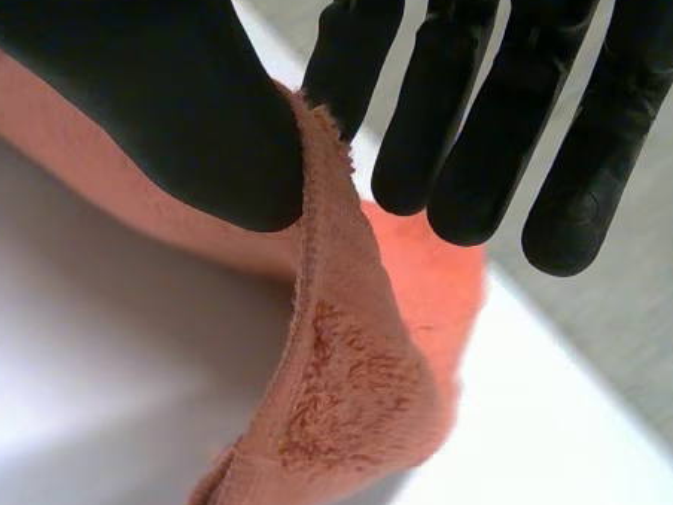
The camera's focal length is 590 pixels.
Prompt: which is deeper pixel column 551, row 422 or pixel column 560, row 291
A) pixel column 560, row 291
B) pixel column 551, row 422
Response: A)

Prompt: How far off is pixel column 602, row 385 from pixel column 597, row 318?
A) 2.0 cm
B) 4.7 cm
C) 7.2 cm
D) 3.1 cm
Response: C)

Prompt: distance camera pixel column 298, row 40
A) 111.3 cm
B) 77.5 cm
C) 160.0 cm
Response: B)

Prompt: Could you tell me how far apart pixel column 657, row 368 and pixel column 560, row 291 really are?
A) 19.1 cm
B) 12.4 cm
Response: B)

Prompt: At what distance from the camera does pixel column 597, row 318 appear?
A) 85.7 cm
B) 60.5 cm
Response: B)

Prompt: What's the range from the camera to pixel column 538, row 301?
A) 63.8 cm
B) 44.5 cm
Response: A)

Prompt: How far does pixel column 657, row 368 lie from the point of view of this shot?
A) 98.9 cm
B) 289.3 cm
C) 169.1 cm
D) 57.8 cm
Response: D)

